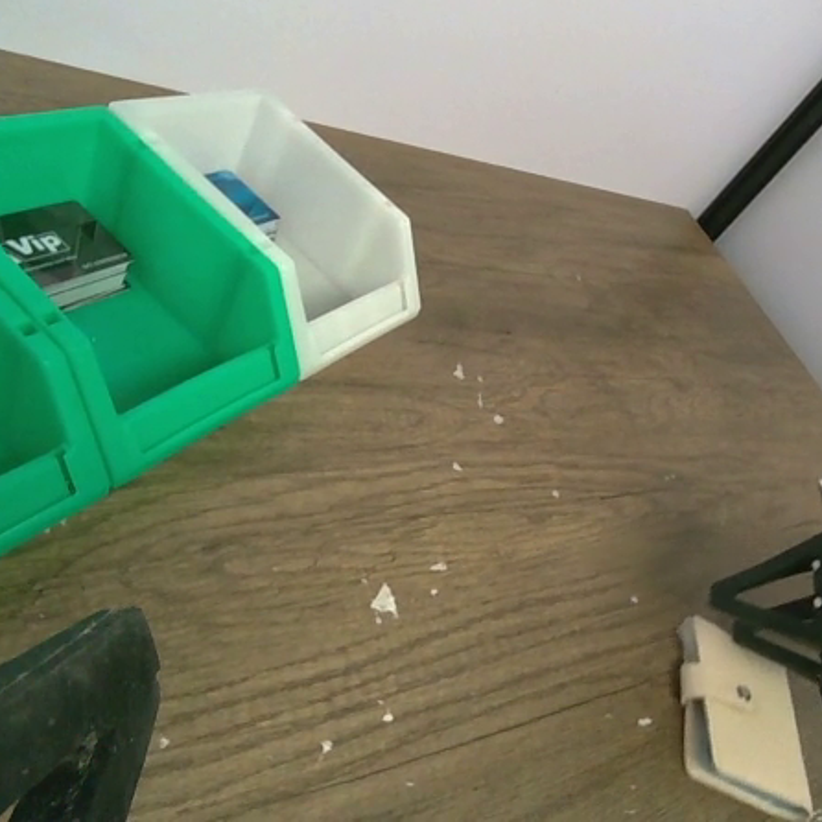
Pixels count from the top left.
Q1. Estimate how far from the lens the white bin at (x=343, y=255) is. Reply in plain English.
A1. Looking through the camera, the white bin at (x=343, y=255) is about 0.503 metres away.

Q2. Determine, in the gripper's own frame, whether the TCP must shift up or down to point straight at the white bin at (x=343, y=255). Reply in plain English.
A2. In the gripper's own frame, pointing straight at the white bin at (x=343, y=255) requires the gripper to move down.

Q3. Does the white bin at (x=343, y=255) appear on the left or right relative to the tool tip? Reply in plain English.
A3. The white bin at (x=343, y=255) lies to the gripper's left.

